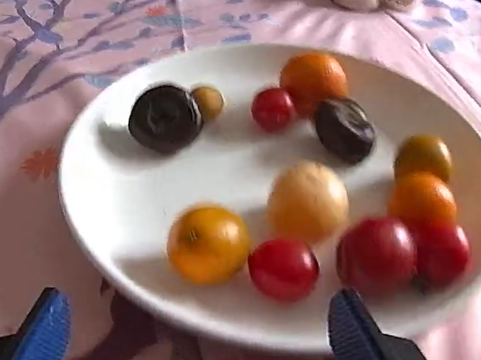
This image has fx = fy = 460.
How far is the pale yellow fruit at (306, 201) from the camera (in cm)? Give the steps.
Actual size ≈ 4.0 cm
Endpoints: (270, 192), (348, 213)
Apparent size = √((348 - 270)² + (213 - 192)²) = 81 px
Depth = focal length · actual size / apparent size = 460 · 4.0 / 81 = 22.7 cm
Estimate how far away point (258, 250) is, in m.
0.199
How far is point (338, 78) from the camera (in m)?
0.299
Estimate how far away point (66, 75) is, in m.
0.384
